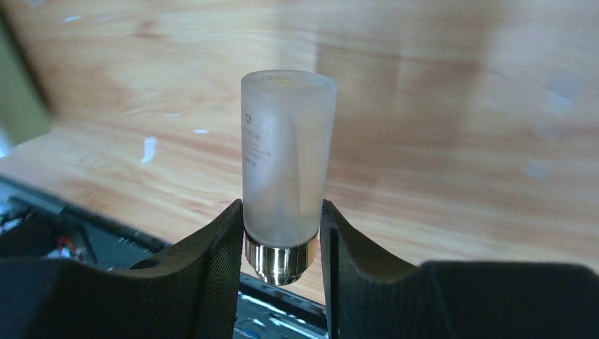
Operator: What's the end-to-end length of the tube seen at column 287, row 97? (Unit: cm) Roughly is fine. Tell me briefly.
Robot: About 9 centimeters, I think.
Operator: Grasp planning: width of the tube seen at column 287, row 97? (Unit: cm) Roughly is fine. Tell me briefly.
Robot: 3 centimeters or so.
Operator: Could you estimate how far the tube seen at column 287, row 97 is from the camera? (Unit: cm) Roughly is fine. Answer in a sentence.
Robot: I'd estimate 10 centimeters.
